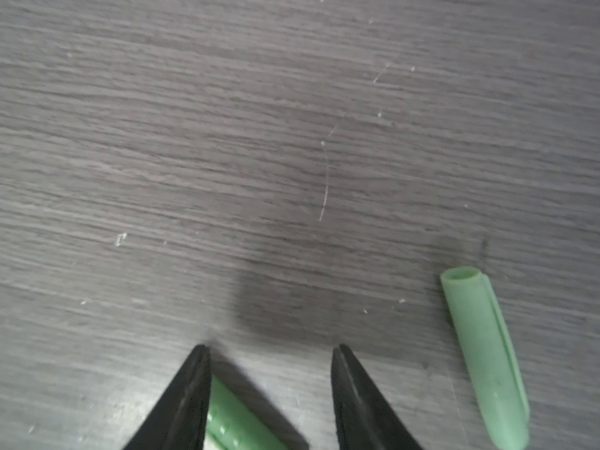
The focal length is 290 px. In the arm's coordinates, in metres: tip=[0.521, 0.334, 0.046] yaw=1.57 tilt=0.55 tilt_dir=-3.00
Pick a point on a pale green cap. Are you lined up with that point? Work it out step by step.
Pale green cap: pixel (487, 357)
Where the gripper would land: (274, 335)
Gap right in the picture ≈ 0.074 m
Gap up in the picture ≈ -0.003 m
Picture right, in the arm's axes = (cos(yaw), sin(yaw)) = (cos(1.57), sin(1.57)) = (0.001, 1.000)
Picture up, in the arm's axes = (-sin(yaw), cos(yaw)) = (-1.000, 0.001)
Move = gap right * picture right + gap up * picture up = 0.074 * (0.001, 1.000) + (-0.003) * (-1.000, 0.001) = (0.003, 0.074) m
Target = tip + move = (0.521, 0.334) + (0.003, 0.074) = (0.524, 0.408) m
Distance to move = sqrt(0.003^2 + 0.074^2) = 0.074 m
Lined up (within 0.02 m)? 0.074 >= 0.02, so no
